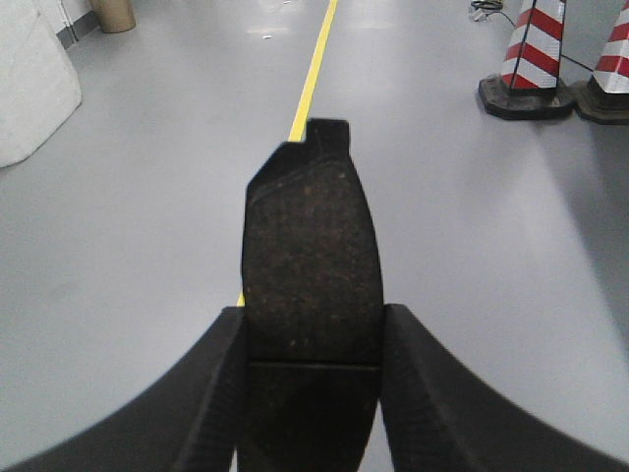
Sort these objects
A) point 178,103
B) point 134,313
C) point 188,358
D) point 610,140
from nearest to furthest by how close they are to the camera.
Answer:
point 188,358, point 134,313, point 610,140, point 178,103

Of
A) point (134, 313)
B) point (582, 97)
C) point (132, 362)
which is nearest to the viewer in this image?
point (132, 362)

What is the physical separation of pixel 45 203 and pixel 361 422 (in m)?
2.05

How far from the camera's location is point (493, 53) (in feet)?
8.76

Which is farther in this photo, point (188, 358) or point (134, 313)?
point (134, 313)

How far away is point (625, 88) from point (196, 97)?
1965mm

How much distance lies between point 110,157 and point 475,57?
1.94m

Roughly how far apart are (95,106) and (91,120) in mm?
162

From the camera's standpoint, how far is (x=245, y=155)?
2045mm

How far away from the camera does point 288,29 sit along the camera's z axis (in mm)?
3209

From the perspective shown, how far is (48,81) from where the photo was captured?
2.30 meters

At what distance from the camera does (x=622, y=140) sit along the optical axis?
1.94 meters

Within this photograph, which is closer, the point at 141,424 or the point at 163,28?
the point at 141,424

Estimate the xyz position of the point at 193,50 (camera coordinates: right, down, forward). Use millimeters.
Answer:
(-749, -1064, 3044)

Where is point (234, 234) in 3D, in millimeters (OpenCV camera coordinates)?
(-270, 46, 1662)

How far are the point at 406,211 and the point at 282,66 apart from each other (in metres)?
1.43

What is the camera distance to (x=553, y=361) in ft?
4.00

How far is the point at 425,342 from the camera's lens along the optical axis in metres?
0.11

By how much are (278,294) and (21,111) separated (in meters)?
2.41

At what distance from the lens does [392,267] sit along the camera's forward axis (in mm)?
1498

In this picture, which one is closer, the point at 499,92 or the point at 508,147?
the point at 508,147

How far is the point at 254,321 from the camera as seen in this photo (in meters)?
0.13

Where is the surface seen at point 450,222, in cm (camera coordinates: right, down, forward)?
(46.3, 0.6, 163.9)
